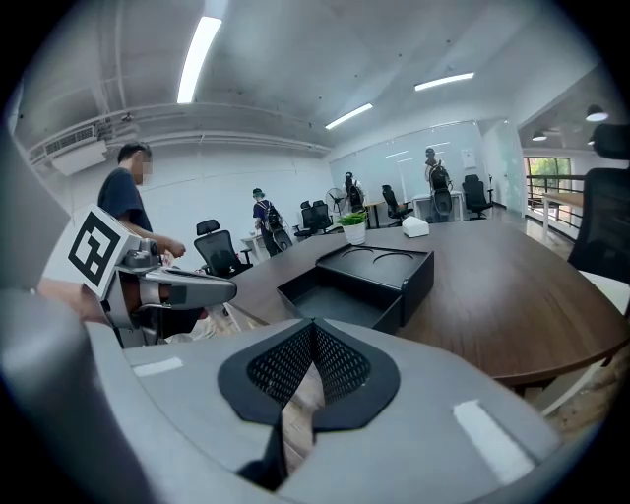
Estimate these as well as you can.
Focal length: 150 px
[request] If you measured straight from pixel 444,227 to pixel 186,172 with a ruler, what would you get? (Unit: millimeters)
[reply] 3622 millimeters
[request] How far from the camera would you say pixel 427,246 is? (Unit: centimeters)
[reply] 45.7 centimeters
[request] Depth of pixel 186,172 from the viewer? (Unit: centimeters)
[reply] 209.7 centimeters
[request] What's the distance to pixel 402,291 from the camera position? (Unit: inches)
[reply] 7.7 inches
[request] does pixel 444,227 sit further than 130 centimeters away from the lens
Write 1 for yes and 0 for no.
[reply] 0
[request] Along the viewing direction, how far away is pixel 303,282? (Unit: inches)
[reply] 14.9 inches
